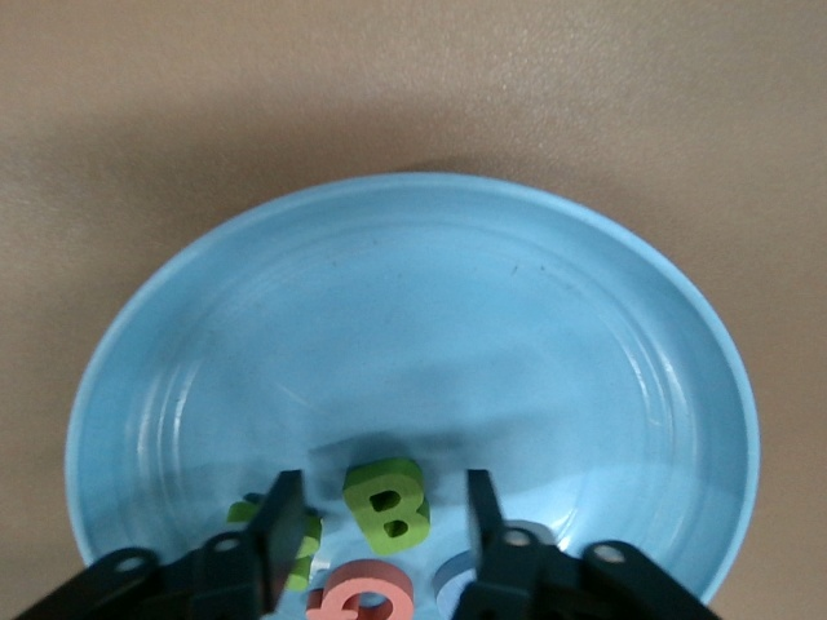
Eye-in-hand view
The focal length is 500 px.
> Before approaching the blue plate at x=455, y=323, how far must I move horizontally and vertically to be lined up?
Options: 22mm to the right, 58mm down | 22mm to the left, 58mm down | 22mm to the left, 58mm up | 22mm to the right, 58mm up
22mm to the right, 58mm up
